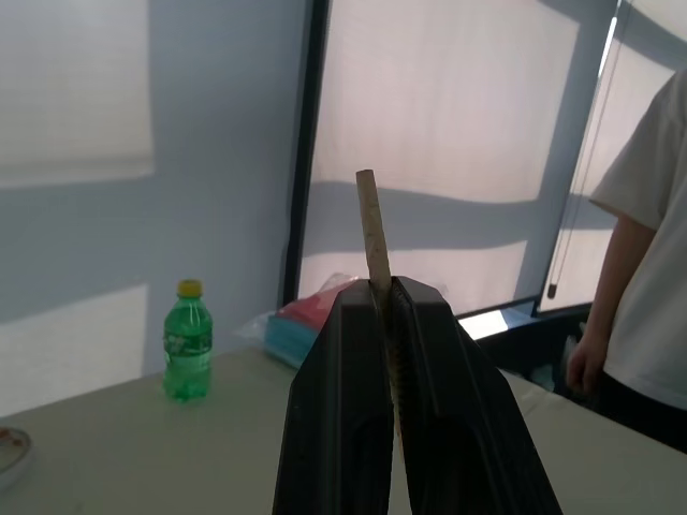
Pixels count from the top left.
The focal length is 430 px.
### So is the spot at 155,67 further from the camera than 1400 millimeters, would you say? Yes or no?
no

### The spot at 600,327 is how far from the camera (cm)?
83.5 centimeters

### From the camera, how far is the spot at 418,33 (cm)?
97.2 centimeters

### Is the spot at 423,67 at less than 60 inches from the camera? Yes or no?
yes

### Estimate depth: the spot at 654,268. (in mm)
759 millimeters

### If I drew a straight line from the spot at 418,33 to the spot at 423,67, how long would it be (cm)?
7.5 centimeters

